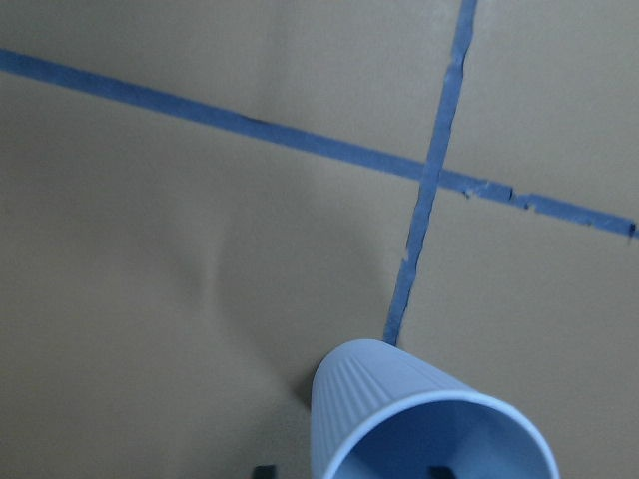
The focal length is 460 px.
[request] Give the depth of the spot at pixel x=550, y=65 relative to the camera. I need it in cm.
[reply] 24.9 centimeters
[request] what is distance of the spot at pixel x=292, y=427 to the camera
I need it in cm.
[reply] 24.3 centimeters
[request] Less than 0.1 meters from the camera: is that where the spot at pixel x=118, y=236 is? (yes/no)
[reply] no
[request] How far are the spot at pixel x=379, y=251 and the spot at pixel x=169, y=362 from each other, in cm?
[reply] 12.0 centimeters
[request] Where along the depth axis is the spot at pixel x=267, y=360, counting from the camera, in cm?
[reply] 23.9 centimeters
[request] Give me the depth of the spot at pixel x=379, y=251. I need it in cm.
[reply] 24.3 centimeters
